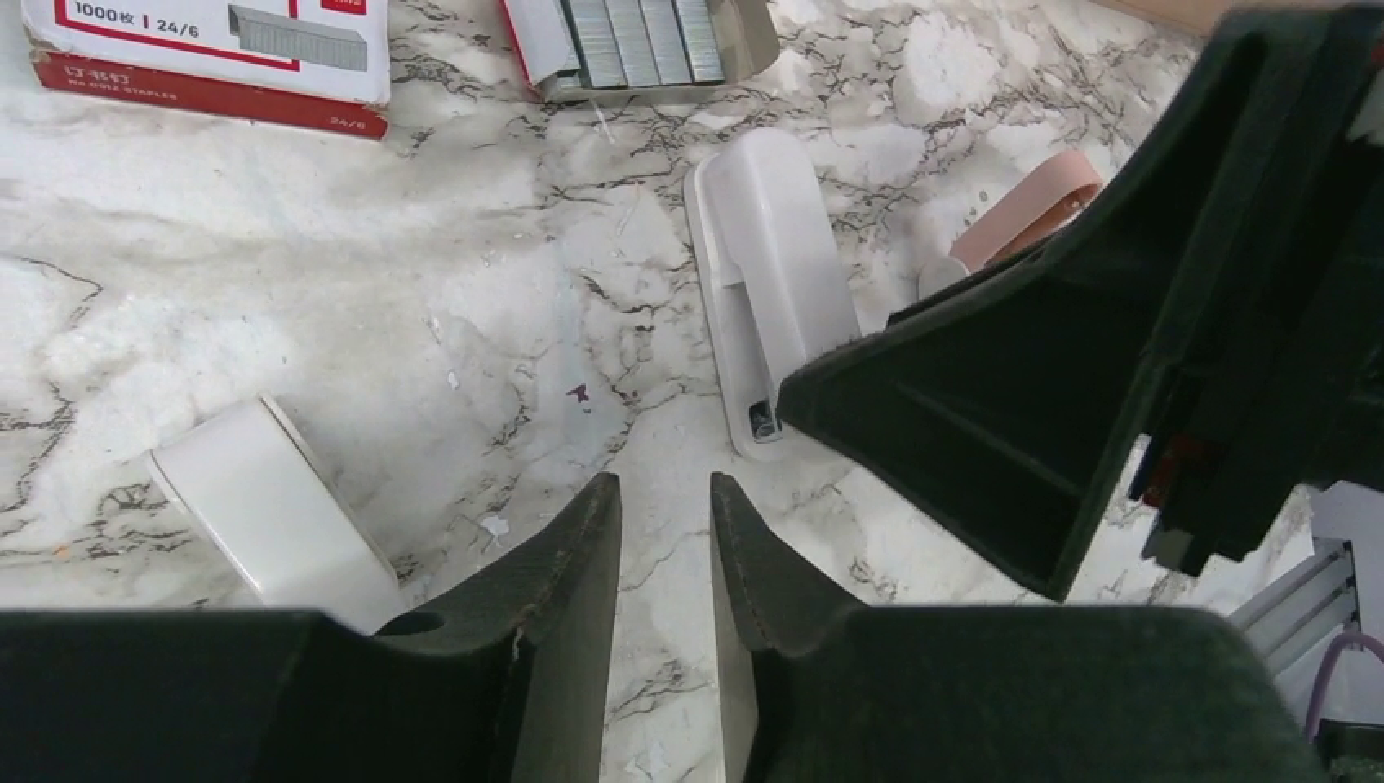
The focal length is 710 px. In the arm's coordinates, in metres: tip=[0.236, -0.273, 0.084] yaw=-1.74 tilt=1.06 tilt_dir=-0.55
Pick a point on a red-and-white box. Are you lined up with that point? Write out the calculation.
Red-and-white box: pixel (281, 61)
Going straight down, the gripper lands at: (538, 478)
Offset right in the picture ≈ -0.071 m
Offset up in the picture ≈ 0.099 m
Picture right, in the arm's axes = (cos(yaw), sin(yaw)) = (cos(-1.74), sin(-1.74)) = (-0.168, -0.986)
Picture up, in the arm's axes = (-sin(yaw), cos(yaw)) = (0.986, -0.168)
Move = offset right · picture right + offset up · picture up = -0.071 · (-0.168, -0.986) + 0.099 · (0.986, -0.168) = (0.110, 0.053) m
Target = tip + move = (0.236, -0.273) + (0.110, 0.053) = (0.346, -0.220) m
Distance to move = √(0.110² + 0.053²) = 0.122 m
Lined up (within 0.02 m)? 0.122 ≥ 0.02, so no
